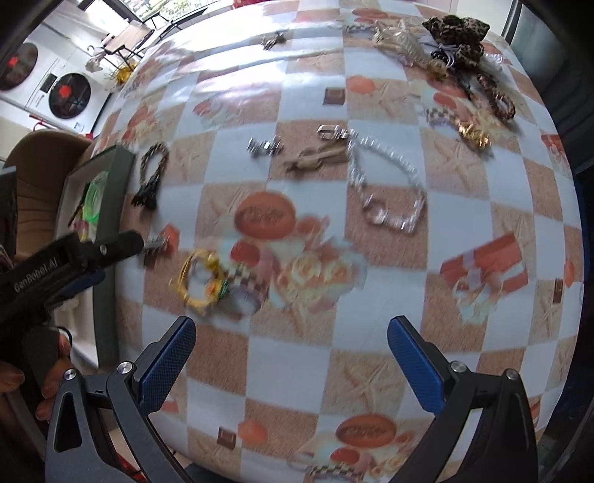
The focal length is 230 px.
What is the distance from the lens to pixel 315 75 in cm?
18.8

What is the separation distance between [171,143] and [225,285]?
0.613ft

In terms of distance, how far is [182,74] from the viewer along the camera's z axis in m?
0.241

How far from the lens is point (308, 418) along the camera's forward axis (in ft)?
0.518

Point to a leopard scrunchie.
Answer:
(456, 29)

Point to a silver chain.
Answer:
[386,189]

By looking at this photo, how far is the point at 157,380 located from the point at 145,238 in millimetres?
197

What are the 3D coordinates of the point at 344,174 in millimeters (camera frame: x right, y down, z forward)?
(42, -64, 171)

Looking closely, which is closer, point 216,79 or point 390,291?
point 390,291

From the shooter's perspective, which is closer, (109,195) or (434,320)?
(434,320)

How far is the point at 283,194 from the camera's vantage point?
7.16 inches

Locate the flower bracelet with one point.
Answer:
(200, 279)

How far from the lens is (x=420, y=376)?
0.070 metres

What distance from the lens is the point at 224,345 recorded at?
181mm

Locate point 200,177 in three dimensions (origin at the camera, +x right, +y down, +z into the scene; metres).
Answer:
(-0.089, -0.075, 0.204)

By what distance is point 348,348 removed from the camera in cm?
15.8

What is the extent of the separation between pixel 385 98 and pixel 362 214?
0.411ft

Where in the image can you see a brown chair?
[40, 156]

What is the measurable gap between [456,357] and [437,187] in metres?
0.140

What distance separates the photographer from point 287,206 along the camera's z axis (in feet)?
0.590

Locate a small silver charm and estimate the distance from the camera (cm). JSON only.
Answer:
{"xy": [266, 147], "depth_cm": 19.0}

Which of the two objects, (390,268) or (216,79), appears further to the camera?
(216,79)
